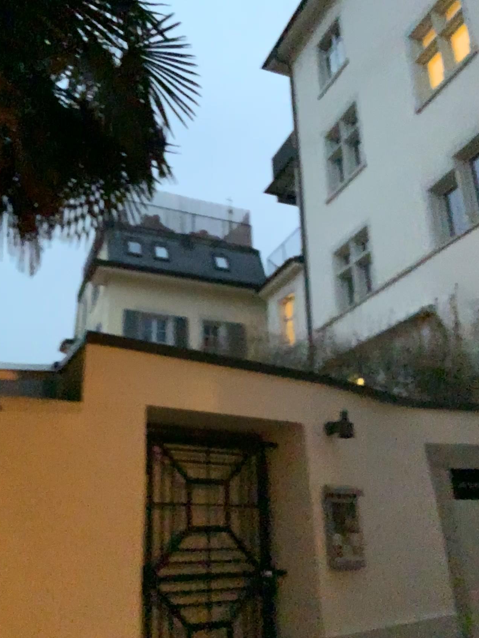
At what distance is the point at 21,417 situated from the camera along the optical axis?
3.42 metres

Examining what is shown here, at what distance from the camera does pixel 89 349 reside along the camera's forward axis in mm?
3839

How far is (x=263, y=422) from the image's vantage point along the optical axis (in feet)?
14.9

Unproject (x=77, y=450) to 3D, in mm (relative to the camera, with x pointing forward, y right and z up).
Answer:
(3511, -947, -772)

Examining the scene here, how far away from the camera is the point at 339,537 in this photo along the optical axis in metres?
4.44

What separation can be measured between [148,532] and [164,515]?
0.18m

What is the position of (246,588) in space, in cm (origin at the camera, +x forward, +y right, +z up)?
(440, 5, -198)

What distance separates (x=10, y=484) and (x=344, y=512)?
246 centimetres

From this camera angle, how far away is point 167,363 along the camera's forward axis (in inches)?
161

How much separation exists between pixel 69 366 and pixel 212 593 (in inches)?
75.4

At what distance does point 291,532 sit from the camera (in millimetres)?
4570

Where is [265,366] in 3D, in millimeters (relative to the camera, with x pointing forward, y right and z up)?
(4677, 206, -369)

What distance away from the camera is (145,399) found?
3.86 meters

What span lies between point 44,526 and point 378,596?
256 cm

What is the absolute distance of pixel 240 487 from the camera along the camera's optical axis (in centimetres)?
462

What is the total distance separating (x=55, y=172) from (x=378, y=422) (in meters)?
3.16

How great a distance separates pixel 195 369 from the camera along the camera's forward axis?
165 inches
